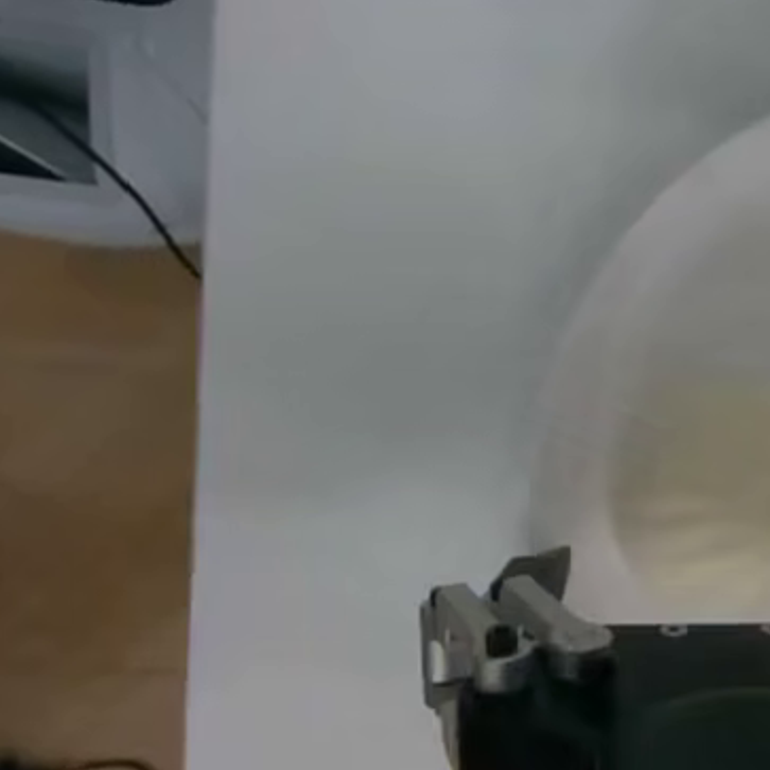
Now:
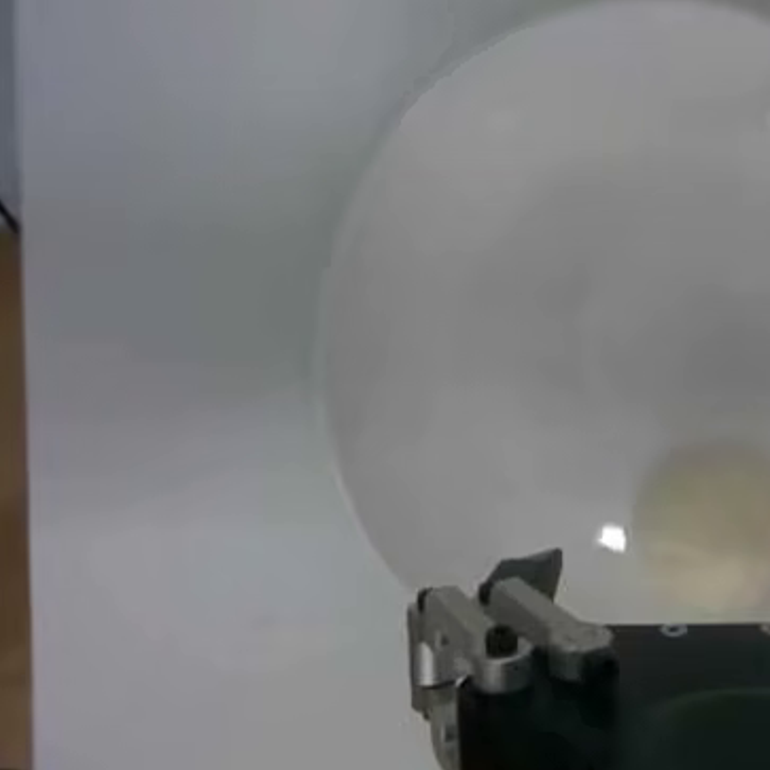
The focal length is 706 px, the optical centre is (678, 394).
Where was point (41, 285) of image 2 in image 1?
[215, 401]
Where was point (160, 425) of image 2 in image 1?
[330, 563]
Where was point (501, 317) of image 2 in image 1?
[724, 446]
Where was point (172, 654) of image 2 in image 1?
out of view
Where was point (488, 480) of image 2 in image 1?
hidden
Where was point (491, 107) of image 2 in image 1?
[736, 194]
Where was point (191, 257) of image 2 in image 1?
[375, 369]
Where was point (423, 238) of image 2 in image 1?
[642, 354]
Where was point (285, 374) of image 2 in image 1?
[470, 506]
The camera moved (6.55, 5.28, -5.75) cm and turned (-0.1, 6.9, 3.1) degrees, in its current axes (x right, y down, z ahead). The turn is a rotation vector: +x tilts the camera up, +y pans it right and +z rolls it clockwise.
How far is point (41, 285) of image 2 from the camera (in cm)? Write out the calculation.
Match in image 1: (215, 401)
Lens distortion: small
With the camera's turn undone = (215, 401) rotated by (0.1, -6.9, -3.1) degrees = (84, 430)
Parallax in y = 430 − 285 = 145 px
Pixels from centre = 430 − 394 = 36 px
Depth = (focal length × move down − pixels from centre × move ahead) / parallax = (706 × 5.28 − 36 × (-5.75)) / 145 = (3727.68 − (-207)) / 145 = 3934.68 / 145 = 27.1 cm
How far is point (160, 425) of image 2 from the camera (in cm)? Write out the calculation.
Match in image 1: (330, 563)
Lens distortion: small
With the camera's turn undone = (330, 563) rotated by (0.1, -6.9, -3.1) degrees = (228, 596)
Parallax in y = 596 − 425 = 171 px
Pixels from centre = 596 − 394 = 202 px
Depth = (focal length × move down − pixels from centre × move ahead) / parallax = (706 × 5.28 − 202 × (-5.75)) / 171 = (3727.68 − (-1161.5)) / 171 = 4889.18 / 171 = 28.6 cm
